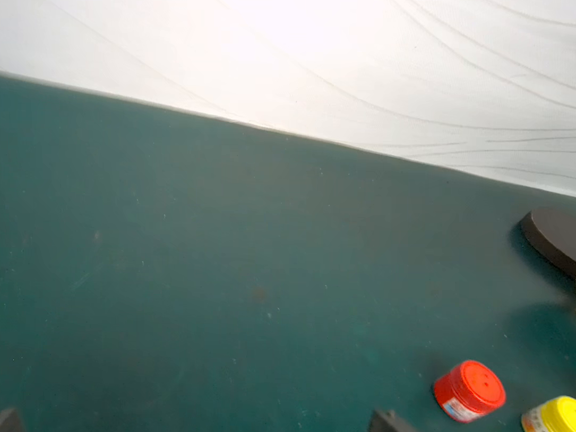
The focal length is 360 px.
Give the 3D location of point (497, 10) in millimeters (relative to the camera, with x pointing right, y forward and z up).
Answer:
(242, 520, 232)

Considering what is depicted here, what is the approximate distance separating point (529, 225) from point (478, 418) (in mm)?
319

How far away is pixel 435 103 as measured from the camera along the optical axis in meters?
0.585

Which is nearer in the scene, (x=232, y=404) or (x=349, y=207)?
(x=232, y=404)

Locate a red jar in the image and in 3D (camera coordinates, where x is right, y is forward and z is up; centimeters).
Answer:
[470, 391], at (12.6, 29.4, -12.0)

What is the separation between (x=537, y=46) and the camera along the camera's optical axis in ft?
1.836

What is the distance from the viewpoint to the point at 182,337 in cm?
26.3

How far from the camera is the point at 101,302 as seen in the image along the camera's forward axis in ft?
0.831

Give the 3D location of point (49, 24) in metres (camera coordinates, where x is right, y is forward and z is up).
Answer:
(-0.299, 0.402, 0.229)

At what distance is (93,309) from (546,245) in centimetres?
53.3

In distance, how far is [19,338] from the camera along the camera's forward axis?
0.691 feet

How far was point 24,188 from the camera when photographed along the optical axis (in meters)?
0.298

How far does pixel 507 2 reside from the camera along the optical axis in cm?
51.6

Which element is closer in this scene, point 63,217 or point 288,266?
point 63,217

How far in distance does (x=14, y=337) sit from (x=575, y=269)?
591 millimetres

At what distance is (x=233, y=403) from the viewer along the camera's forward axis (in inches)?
9.68

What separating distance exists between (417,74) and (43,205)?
0.502 metres

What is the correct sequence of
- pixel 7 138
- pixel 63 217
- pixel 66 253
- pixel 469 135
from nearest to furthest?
pixel 66 253 < pixel 63 217 < pixel 7 138 < pixel 469 135
